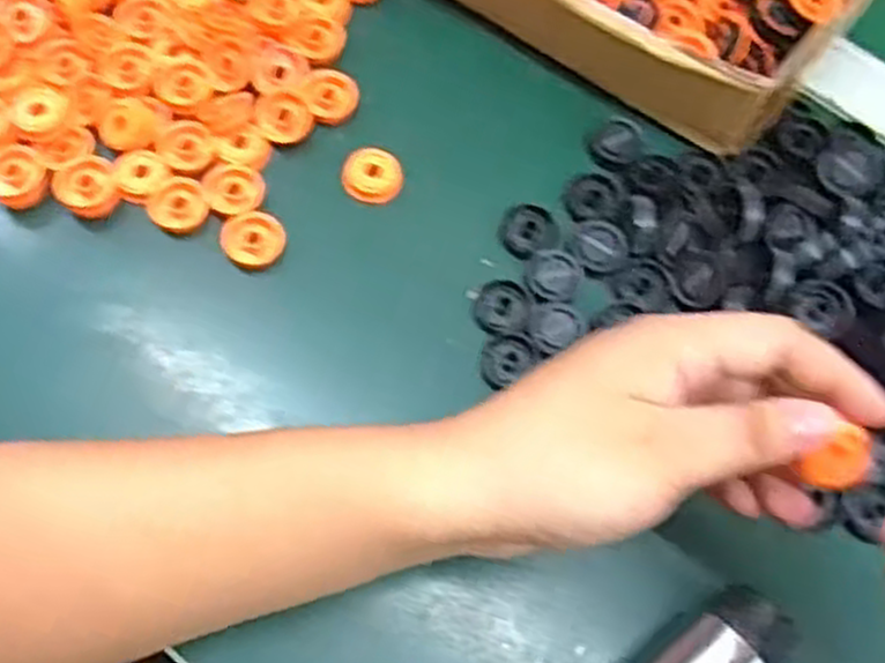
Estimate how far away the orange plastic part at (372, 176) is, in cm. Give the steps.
Endpoints: (340, 175), (404, 175)
Physical size: about 3.0 cm
Size in pixels = 404 - 340 = 64 px
Focal length: about 900 px
Distance = focal length * physical size / size in pixels = 900 * 3.0 / 64 = 42.2 cm
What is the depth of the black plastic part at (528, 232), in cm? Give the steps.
Endpoints: (498, 232), (559, 232)
Physical size: about 2.9 cm
Size in pixels = 559 - 498 = 61 px
Distance = focal length * physical size / size in pixels = 900 * 2.9 / 61 = 42.8 cm
